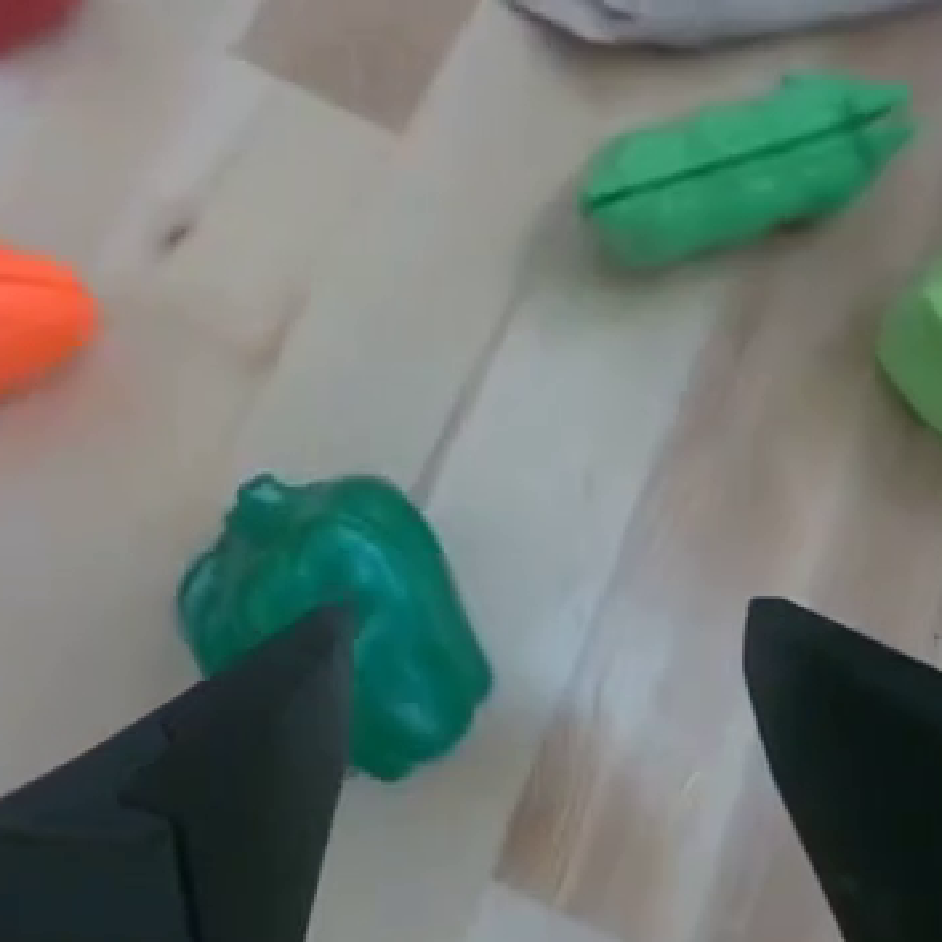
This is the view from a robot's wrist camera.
Question: the green pod at (x=711, y=176) how wide
Tell me briefly.
Answer: It's about 3 centimeters across.

Question: Checking: how far is the green pepper at (x=325, y=544) from my camera right now? Tell me briefly.
Answer: It's 14 centimeters away.

